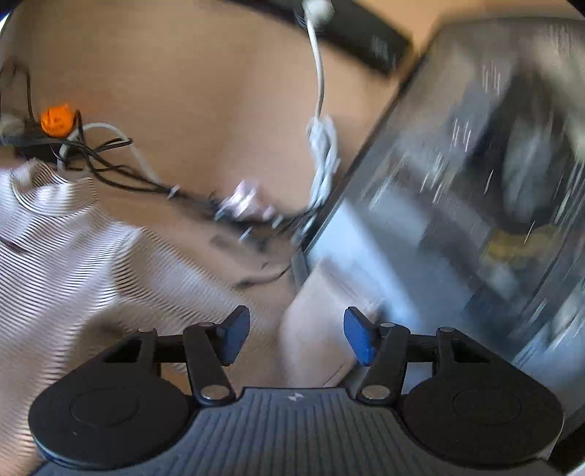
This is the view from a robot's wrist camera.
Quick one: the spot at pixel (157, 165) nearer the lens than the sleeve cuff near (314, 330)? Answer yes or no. No
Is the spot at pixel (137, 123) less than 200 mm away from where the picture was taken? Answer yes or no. No
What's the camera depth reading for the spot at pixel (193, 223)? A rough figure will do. Roughly 349 mm.
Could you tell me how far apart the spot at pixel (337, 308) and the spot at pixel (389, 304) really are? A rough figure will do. Somewhere around 42 mm.
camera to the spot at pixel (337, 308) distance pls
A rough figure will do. About 213 mm from the camera.
